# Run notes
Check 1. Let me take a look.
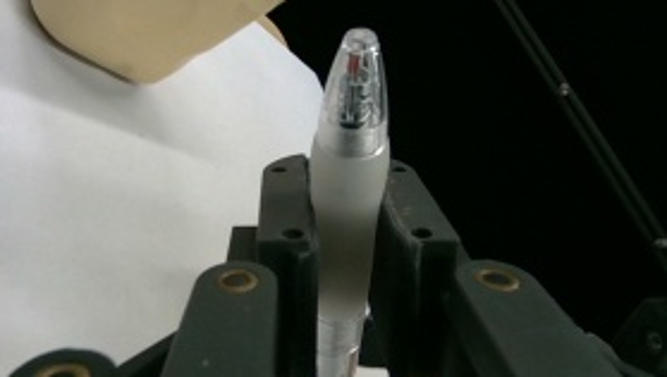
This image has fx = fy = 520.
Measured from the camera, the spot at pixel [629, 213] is 116.0 cm away.
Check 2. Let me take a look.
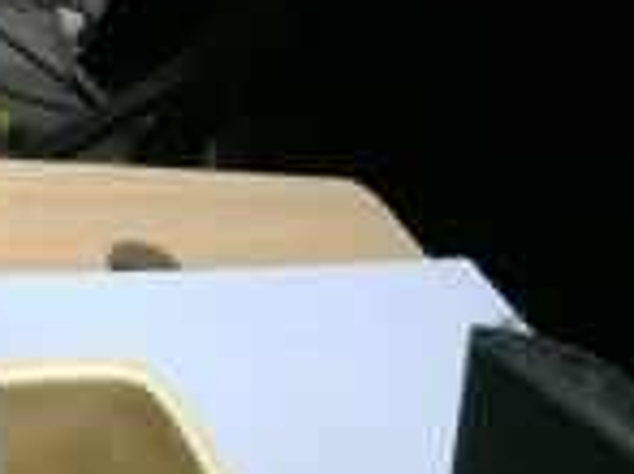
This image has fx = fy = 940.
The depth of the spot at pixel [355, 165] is 150.8 cm.
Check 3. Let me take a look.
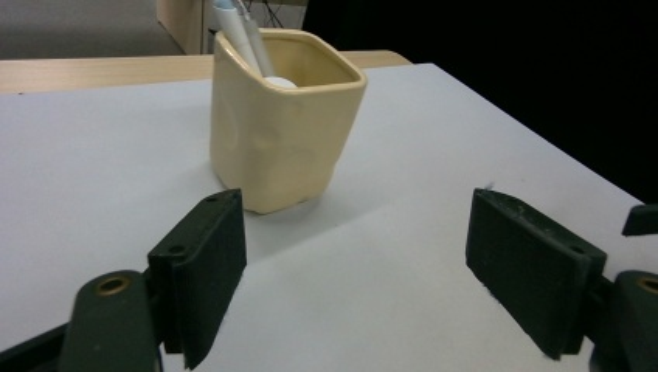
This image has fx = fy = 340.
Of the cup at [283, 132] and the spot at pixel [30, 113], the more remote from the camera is the spot at pixel [30, 113].
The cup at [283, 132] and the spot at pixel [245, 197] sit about 6.8 cm from each other.
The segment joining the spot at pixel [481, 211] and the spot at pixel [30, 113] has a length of 34.5 cm.
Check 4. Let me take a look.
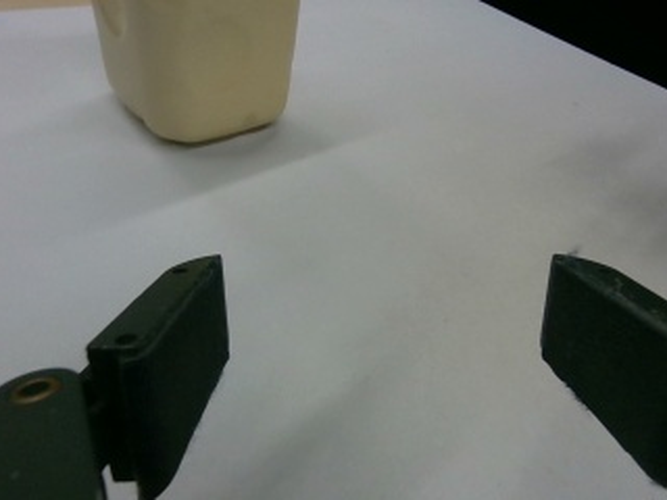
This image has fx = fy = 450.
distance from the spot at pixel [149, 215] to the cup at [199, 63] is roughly 7.4 cm
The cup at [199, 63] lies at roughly 21.0 cm from the camera.
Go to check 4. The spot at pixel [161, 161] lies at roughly 23.6 cm from the camera.
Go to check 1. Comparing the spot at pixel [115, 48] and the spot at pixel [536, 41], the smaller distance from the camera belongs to the spot at pixel [115, 48].
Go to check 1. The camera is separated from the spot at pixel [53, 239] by 18.0 cm.
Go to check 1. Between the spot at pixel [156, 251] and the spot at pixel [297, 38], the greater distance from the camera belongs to the spot at pixel [297, 38].
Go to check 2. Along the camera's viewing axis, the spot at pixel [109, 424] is 21.9 cm out.
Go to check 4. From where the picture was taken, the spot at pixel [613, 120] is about 38.3 cm away.
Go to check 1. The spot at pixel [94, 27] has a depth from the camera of 21.7 cm.
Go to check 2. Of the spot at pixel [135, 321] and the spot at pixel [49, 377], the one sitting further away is the spot at pixel [135, 321].
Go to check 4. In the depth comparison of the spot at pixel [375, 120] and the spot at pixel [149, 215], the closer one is the spot at pixel [149, 215].
